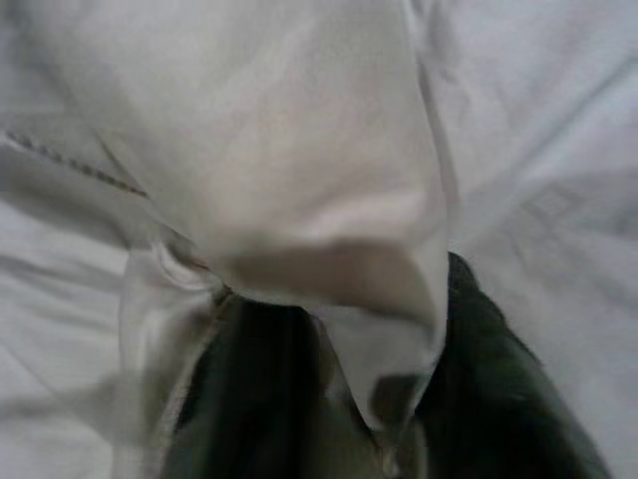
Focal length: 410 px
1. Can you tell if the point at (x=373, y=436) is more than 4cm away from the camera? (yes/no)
yes
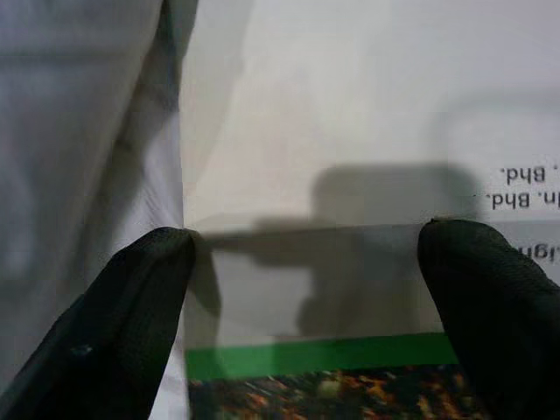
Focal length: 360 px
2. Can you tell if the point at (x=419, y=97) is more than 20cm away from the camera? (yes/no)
no
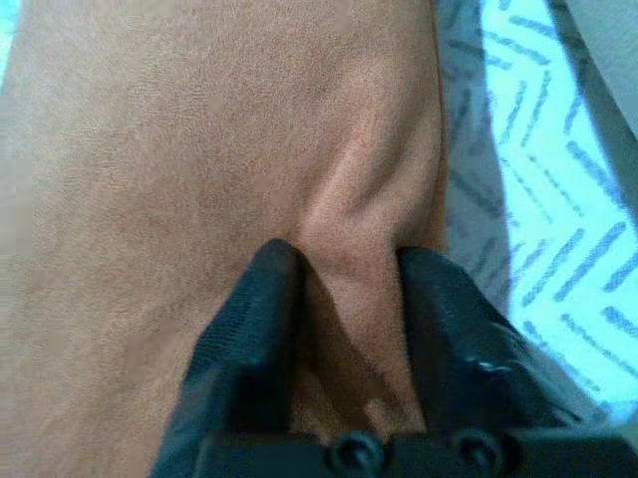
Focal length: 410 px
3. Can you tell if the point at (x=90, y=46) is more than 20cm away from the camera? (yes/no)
no
